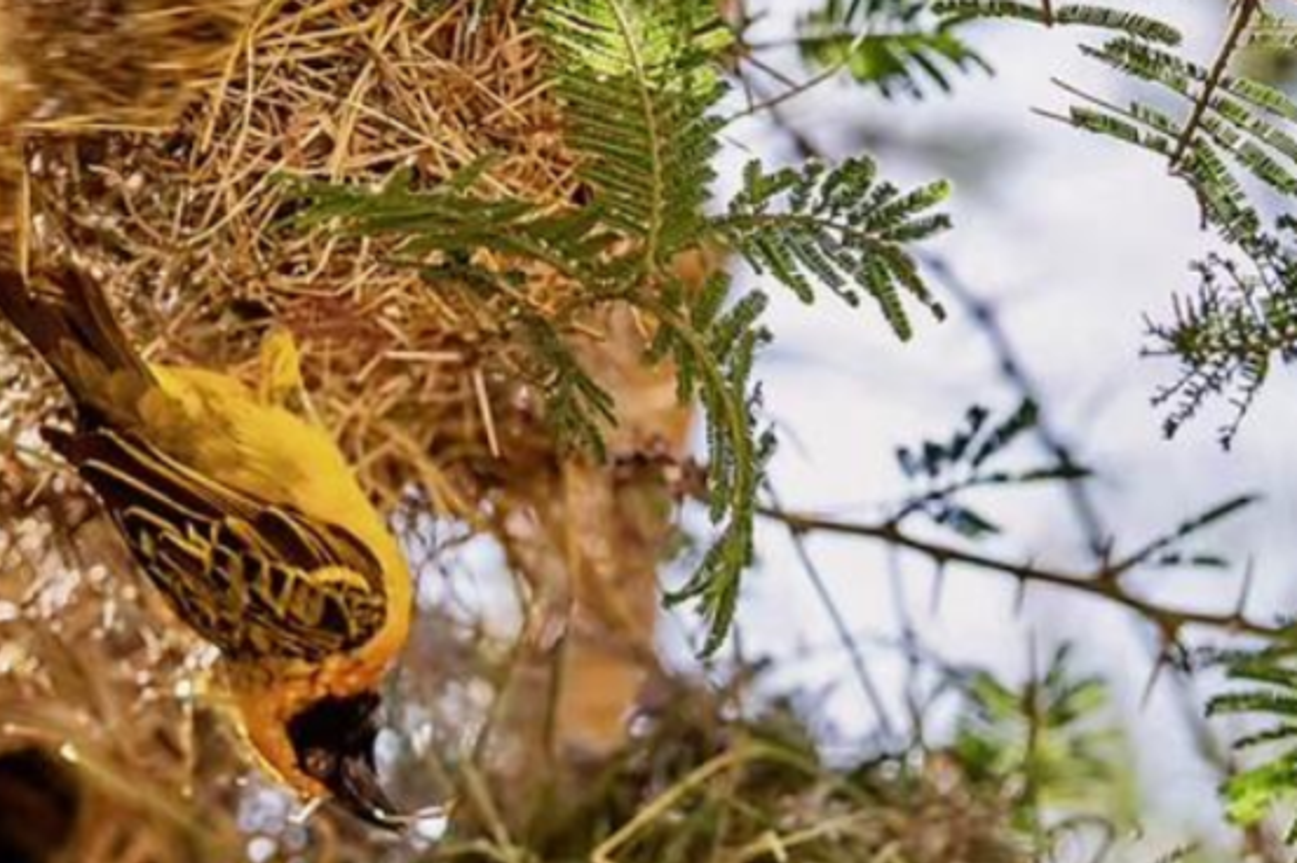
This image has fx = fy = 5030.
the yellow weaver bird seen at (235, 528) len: 13.0 cm
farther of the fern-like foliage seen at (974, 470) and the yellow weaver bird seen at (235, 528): the fern-like foliage
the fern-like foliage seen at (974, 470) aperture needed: 2.6 cm
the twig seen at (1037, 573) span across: 0.5 cm
